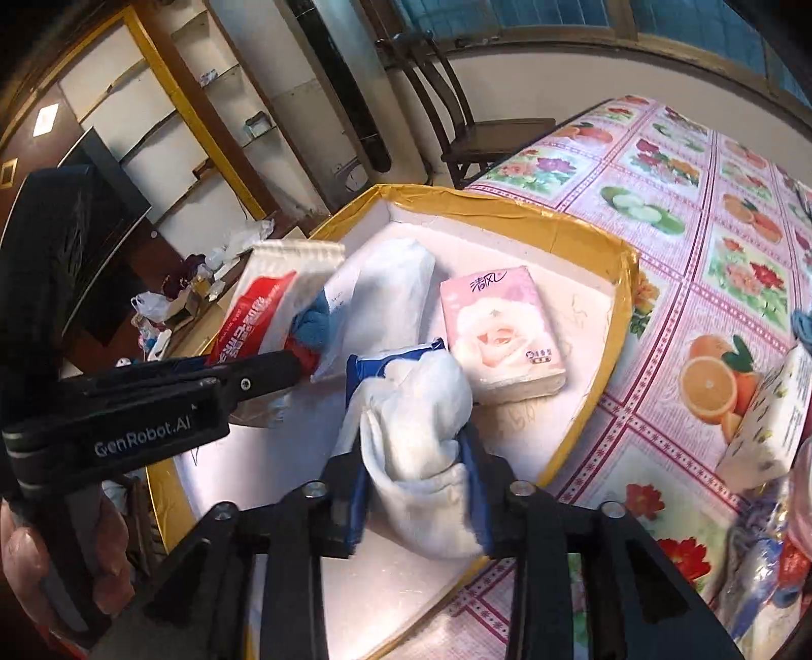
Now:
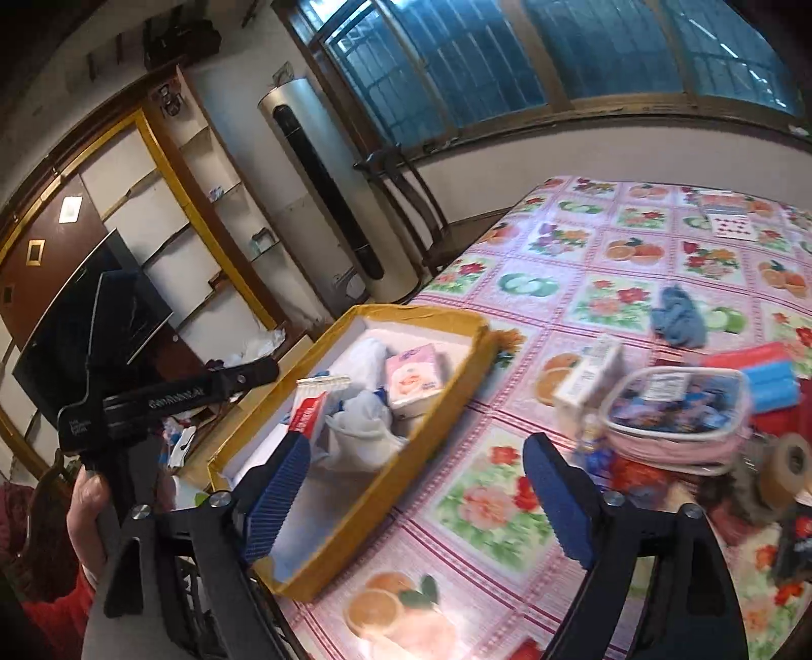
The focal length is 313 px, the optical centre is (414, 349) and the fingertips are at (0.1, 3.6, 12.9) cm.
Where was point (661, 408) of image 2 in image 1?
out of view
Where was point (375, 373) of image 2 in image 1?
[418, 305]
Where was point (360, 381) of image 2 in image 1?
[388, 312]
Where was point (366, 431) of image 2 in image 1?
[432, 485]
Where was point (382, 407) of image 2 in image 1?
[468, 402]
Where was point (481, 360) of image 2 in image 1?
[628, 322]
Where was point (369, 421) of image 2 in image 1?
[442, 448]
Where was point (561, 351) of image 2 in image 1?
[706, 329]
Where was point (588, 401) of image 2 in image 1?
[793, 460]
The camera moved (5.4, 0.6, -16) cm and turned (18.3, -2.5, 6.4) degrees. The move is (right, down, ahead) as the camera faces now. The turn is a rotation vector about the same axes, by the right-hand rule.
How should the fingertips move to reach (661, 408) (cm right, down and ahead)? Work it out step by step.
In image 1: out of view, so can't triangulate
Depth by eye ≈ 13.5 cm
Right of the camera ≈ 14.1 cm
Down from the camera ≈ 3.3 cm
From the fingertips = (right, down, depth) - fingertips = (14.1, 3.3, 13.5) - (0.1, 3.6, 12.9) = (14.0, -0.3, 0.6) cm
Between the fingers? no
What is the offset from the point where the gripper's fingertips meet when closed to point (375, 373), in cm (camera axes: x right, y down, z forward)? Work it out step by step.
In image 1: (418, 305)
Lens distortion: small
Corrected for the turn = (418, 305) rotated by (-18.3, 2.5, -6.4) degrees = (433, 405)
Disparity in x = 433 - 375 = 58 px
Pixels from centre = 433 - 414 = 19 px
Depth = (focal length * move right - pixels from centre * move ahead) / disparity = (313 * 5.4 - 19 * (-16)) / 58 = (1690.2 - (-304)) / 58 = 1994.2 / 58 = 34.4 cm
Right of the camera = (x - centre x) * depth / focal length = (375 - 414) * 34.4 / 313 = -4.3 cm
Down from the camera = (y - centre y) * depth / focal length = (373 - 349) * 34.4 / 313 = 2.6 cm
From the fingertips = (right, down, depth) - fingertips = (-4.3, 2.6, 34.4) - (0.1, 3.6, 12.9) = (-4.4, -1.0, 21.5) cm
Between the fingers? no
